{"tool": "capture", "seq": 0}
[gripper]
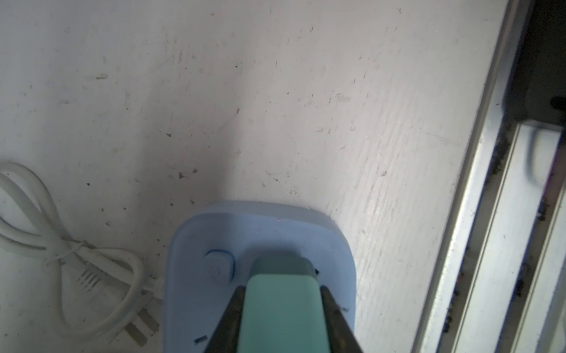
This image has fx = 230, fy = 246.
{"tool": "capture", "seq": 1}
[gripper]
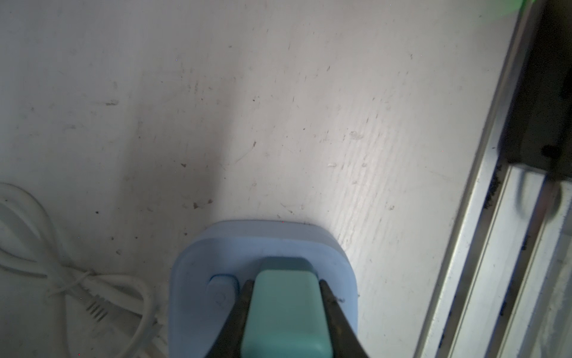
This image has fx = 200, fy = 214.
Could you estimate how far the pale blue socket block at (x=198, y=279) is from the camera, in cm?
9.4

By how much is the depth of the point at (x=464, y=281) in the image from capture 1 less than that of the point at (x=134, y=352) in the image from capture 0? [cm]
3.9

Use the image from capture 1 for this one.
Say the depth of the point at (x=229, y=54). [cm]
11.3

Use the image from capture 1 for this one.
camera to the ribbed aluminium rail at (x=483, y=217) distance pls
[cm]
11.8

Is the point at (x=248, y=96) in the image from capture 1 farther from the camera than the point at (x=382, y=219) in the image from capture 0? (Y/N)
N

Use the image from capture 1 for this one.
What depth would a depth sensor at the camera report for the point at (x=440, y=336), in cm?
12.4

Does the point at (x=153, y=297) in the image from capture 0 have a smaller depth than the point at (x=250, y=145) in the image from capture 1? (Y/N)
N

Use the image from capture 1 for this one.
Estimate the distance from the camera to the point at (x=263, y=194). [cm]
12.0

